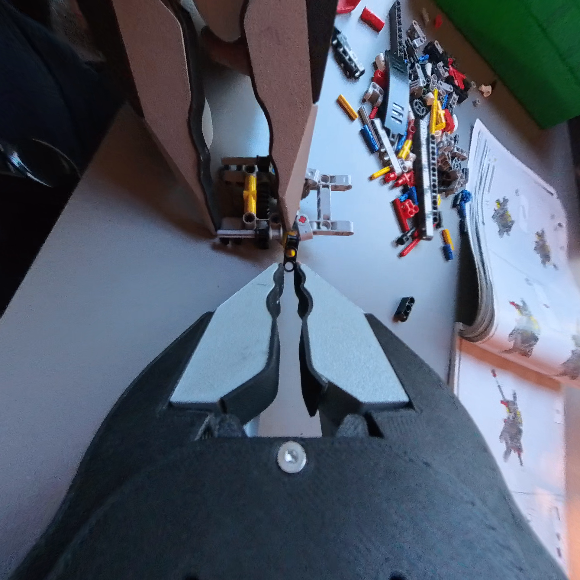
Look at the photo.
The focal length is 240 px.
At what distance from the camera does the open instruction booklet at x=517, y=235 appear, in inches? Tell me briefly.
Maybe 11.5 inches.
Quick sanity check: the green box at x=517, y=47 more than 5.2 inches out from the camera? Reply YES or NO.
YES
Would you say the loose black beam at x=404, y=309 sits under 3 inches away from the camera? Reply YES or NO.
NO
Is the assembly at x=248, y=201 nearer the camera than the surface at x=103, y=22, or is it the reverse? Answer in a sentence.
That would be the surface at x=103, y=22.
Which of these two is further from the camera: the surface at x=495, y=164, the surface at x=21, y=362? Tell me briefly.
The surface at x=495, y=164, I'd say.
